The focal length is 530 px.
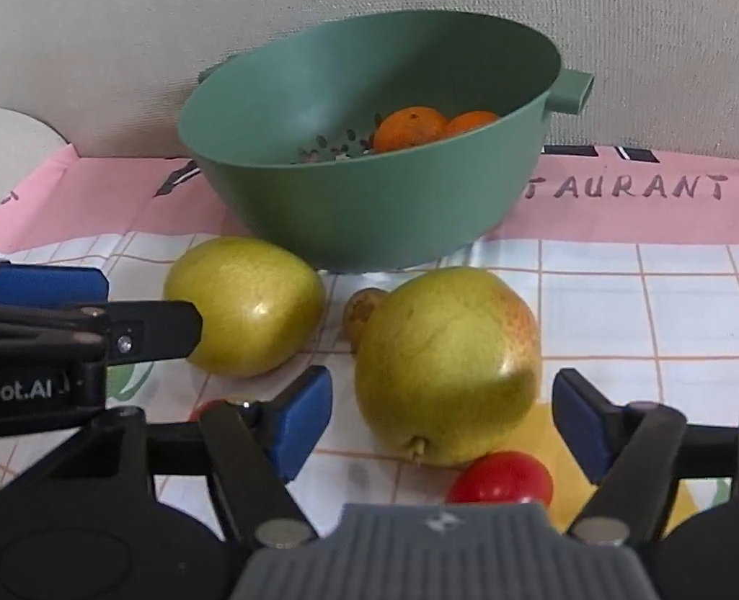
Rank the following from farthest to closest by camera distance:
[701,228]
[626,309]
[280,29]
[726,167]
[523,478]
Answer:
[280,29] > [726,167] > [701,228] > [626,309] > [523,478]

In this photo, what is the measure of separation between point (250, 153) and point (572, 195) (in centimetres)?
18.6

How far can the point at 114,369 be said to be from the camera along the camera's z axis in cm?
25.1

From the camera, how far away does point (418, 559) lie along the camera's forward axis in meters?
0.05

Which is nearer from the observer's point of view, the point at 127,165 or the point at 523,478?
the point at 523,478

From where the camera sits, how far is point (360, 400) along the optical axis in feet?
0.58

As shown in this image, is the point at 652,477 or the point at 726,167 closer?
the point at 652,477

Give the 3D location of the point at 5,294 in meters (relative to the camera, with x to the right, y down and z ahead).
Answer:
(-0.132, 0.002, 0.163)

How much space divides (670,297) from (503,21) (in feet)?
0.60

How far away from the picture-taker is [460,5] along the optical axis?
30.0 centimetres

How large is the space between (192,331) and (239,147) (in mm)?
166

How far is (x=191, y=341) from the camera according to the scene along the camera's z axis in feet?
0.54

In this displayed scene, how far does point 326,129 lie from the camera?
34.5cm

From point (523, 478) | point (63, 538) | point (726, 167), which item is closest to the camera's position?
point (63, 538)

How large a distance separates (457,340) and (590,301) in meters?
0.09

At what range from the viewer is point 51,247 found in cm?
35.3

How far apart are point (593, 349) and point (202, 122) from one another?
22.1cm

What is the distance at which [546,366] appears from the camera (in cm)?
20.3

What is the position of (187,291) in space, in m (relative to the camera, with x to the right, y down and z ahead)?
(-0.071, -0.002, 0.203)

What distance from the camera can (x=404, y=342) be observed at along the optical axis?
0.533ft

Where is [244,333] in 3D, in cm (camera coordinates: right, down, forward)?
(-4.8, 1.3, 20.2)

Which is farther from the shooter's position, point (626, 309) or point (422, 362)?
point (626, 309)

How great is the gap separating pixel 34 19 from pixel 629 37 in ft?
1.70
